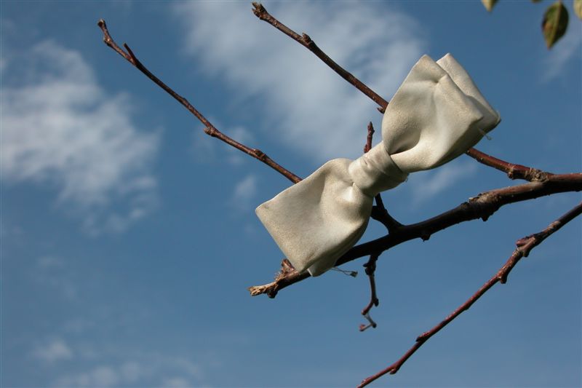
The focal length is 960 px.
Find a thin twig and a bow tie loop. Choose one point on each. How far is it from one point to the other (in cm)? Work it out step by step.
Thin twig: pixel (194, 111), depth ≈ 46.0 cm
Bow tie loop: pixel (402, 152), depth ≈ 37.4 cm
Offset in the image plane ≈ 9.3 cm
Depth offset = 46.0 - 37.4 = 8.6 cm
Total distance = √(offset in the image plane² + depth offset²) = √(9.3² + 8.6²) = 12.7 cm
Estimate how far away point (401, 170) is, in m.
0.376
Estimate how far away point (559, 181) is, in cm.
39.2
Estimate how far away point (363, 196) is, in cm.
38.7
